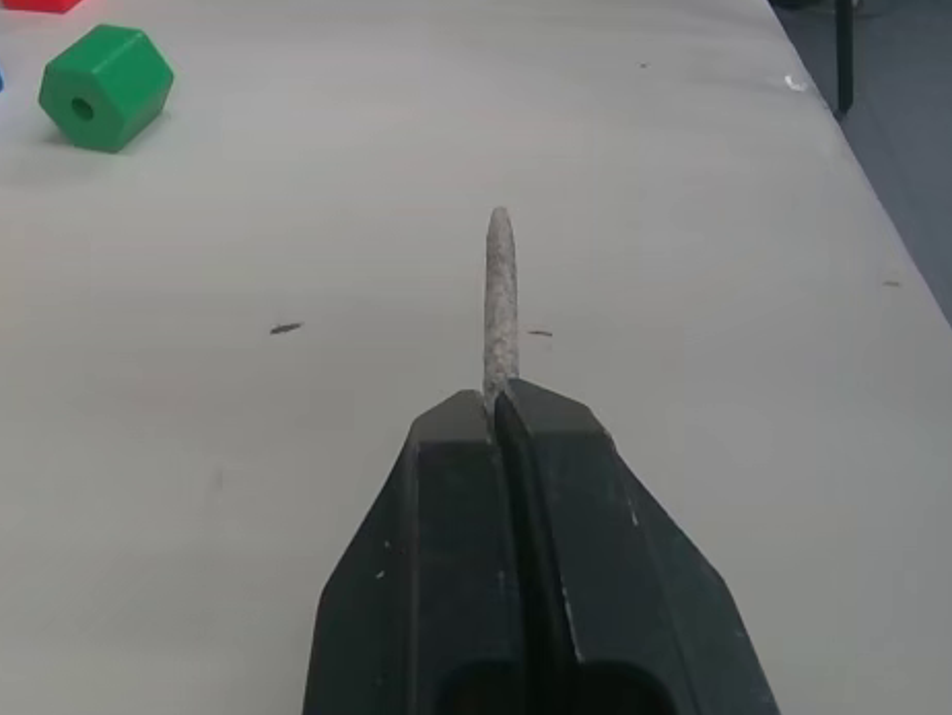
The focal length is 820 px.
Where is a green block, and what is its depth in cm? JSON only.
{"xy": [106, 87], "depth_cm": 24.4}
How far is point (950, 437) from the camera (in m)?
0.175
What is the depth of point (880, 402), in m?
0.183
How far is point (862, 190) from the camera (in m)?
0.245
